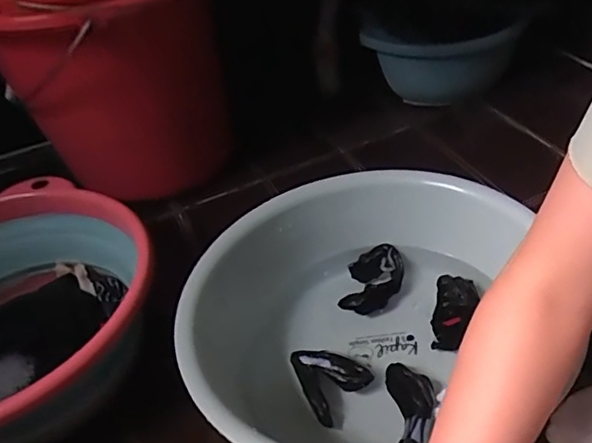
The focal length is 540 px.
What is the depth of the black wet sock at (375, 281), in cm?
67.6
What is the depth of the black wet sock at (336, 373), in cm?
57.7
